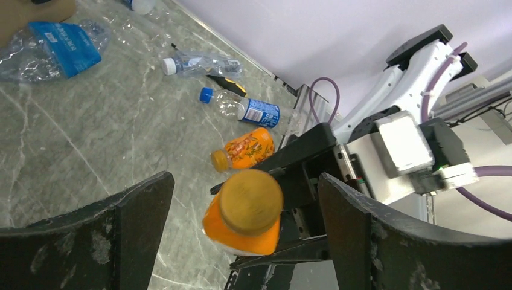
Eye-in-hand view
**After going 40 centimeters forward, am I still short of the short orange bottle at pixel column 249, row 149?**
nope

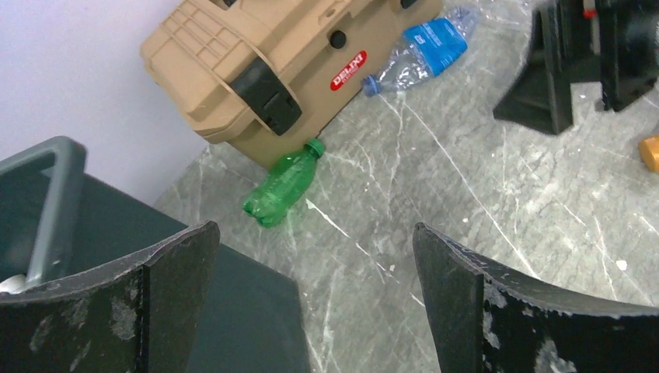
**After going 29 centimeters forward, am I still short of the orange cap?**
nope

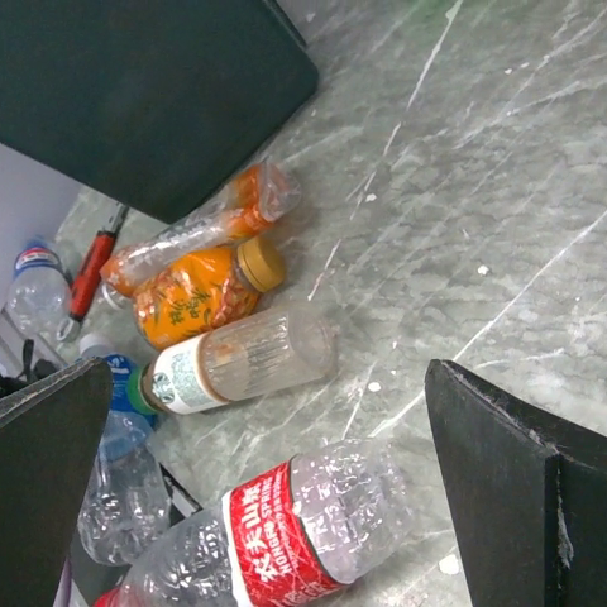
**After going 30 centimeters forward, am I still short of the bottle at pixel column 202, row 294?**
nope

